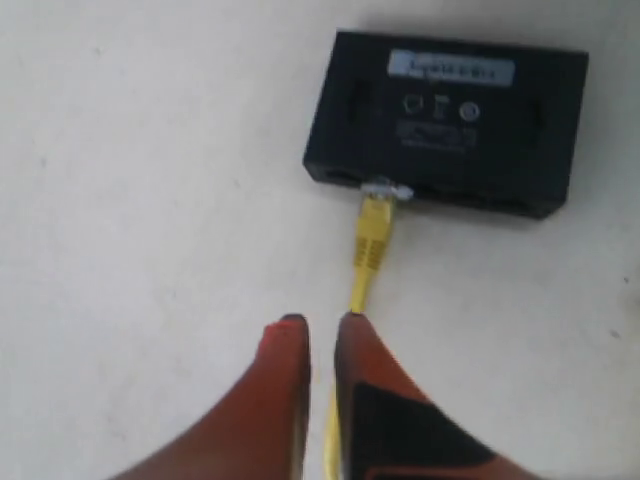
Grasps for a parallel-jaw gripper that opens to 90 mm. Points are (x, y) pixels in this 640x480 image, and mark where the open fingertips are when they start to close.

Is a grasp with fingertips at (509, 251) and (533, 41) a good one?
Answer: Yes

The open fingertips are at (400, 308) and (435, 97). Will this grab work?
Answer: No

